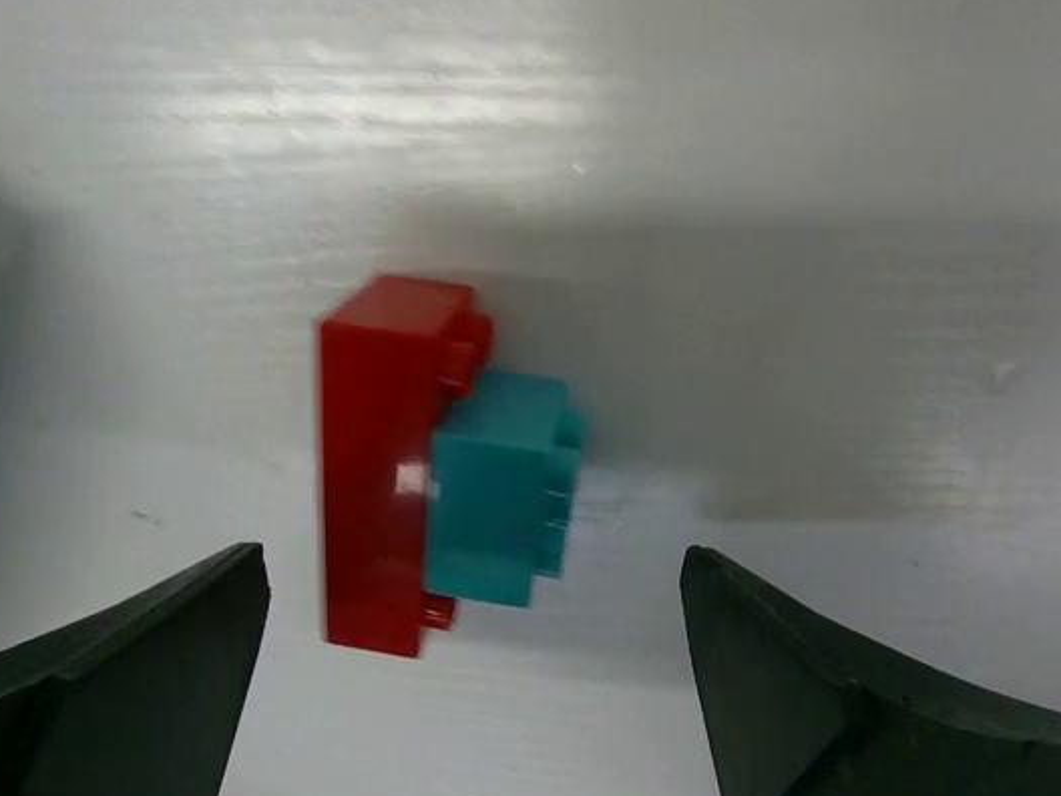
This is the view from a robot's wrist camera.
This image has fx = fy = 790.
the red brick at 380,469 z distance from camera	0.130m.
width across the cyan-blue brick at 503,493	0.023m.
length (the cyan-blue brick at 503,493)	0.041m.
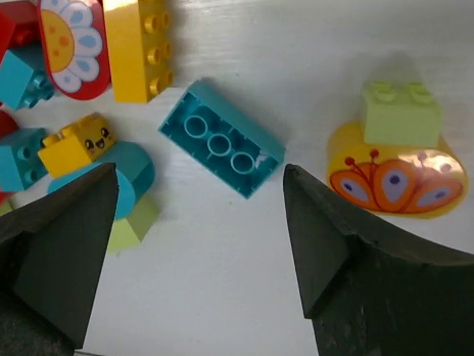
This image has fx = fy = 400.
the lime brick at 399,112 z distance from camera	0.180m.
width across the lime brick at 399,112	0.033m.
